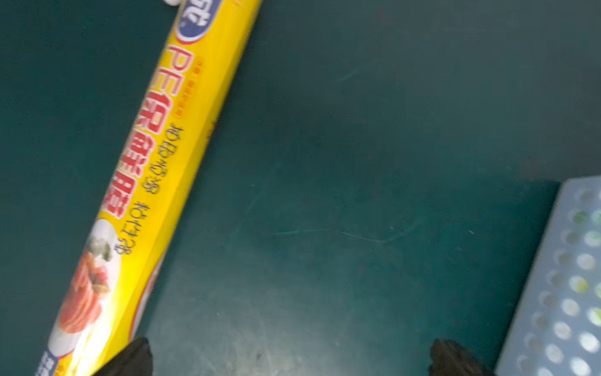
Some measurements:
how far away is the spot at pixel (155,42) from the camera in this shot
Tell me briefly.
Estimated at 18.6 centimeters.
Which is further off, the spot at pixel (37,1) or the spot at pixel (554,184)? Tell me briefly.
The spot at pixel (554,184), it's more distant.
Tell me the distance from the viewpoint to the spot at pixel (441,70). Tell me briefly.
It's 21.2 centimeters away.
